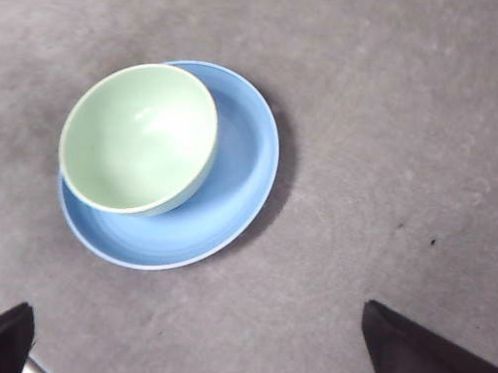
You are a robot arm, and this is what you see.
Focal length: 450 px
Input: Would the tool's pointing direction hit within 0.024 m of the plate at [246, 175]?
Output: nope
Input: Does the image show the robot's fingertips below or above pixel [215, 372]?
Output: above
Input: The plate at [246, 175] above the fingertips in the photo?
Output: yep
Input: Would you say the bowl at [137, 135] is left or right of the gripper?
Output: left
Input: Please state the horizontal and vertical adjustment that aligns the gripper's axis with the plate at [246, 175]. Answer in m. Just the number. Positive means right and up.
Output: [0.041, -0.040]
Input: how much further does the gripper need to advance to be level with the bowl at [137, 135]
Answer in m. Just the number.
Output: 0.310
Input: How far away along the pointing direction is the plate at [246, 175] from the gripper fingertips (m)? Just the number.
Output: 0.261
